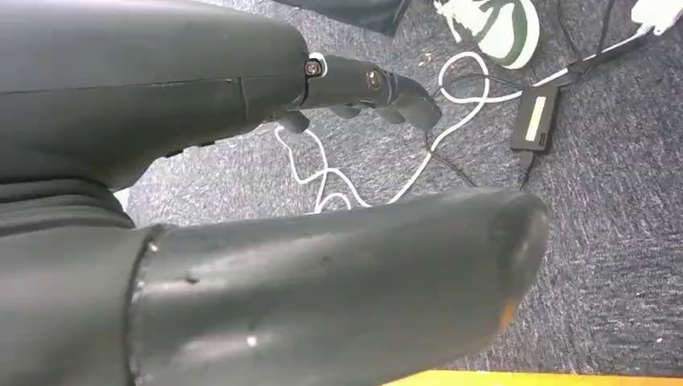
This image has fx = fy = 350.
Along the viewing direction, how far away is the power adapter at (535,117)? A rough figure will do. 52 cm
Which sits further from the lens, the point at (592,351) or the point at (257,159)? The point at (257,159)
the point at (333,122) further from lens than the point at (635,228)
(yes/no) Yes
